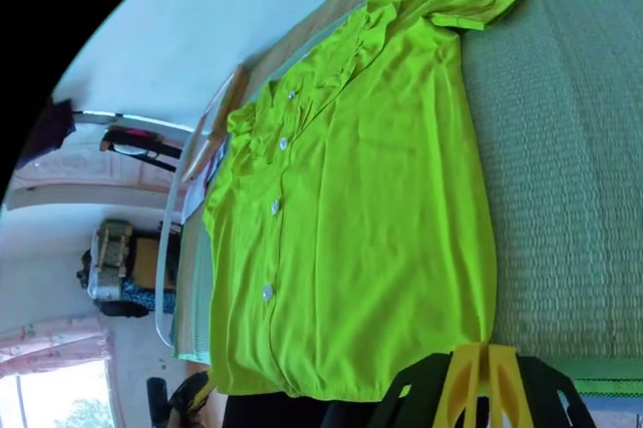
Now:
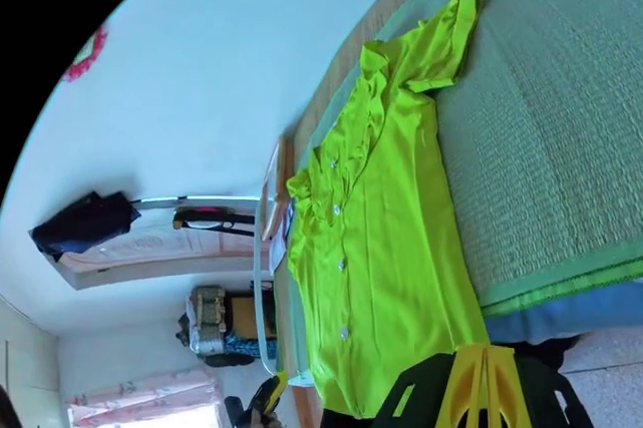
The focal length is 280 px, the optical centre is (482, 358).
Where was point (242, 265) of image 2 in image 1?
[156, 201]
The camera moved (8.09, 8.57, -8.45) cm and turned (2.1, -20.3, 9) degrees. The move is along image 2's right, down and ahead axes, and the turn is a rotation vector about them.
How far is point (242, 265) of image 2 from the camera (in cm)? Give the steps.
Match in image 1: (156, 201)
Lens distortion: too large to triangulate
Depth: about 222.0 cm
